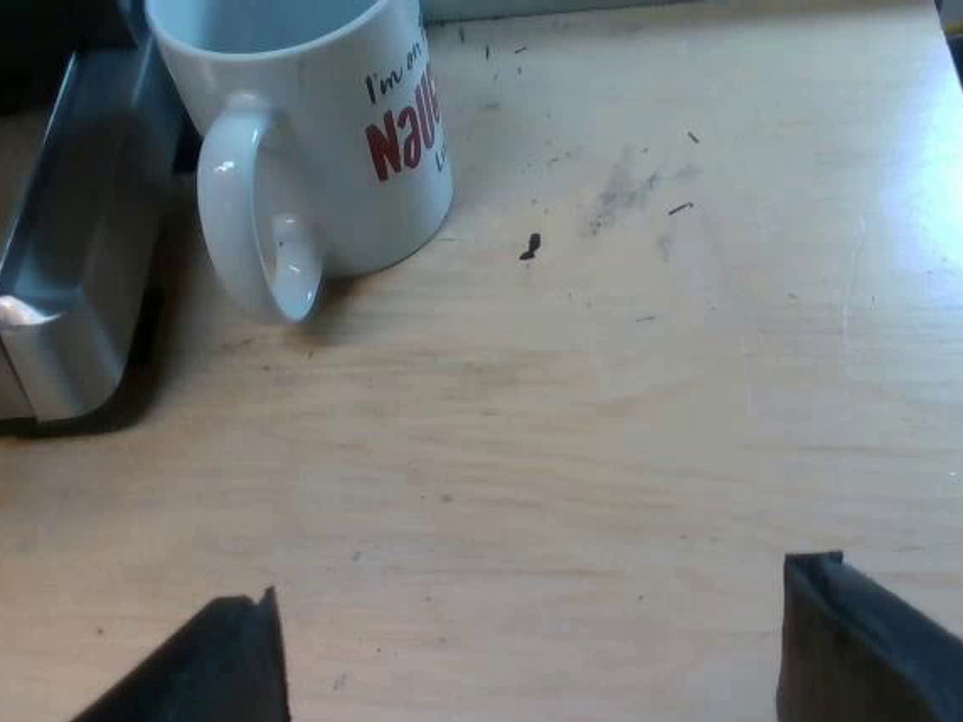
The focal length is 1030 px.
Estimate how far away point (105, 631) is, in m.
0.307
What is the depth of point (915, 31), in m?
0.412
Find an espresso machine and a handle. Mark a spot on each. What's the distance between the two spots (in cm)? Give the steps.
Espresso machine: pixel (68, 118), depth ≈ 35.2 cm
Handle: pixel (273, 290), depth ≈ 32.1 cm
Offset in the image plane ≈ 9.8 cm
Depth offset = 35.2 − 32.1 = 3.1 cm
Straight-line distance = √(offset in the image plane² + depth offset²) = √(9.8² + 3.1²) = 10.3 cm
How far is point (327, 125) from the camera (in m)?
0.317
